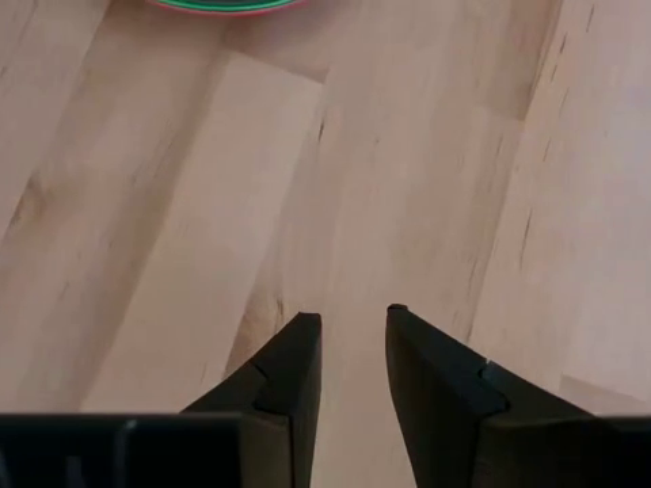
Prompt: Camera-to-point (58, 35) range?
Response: 16.5 centimetres from the camera.

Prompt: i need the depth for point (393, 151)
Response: The camera is 18.6 centimetres from point (393, 151).

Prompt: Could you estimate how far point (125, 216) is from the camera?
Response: I'd estimate 16.2 centimetres.

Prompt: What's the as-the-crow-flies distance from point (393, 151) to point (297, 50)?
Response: Roughly 5.8 centimetres in a straight line.

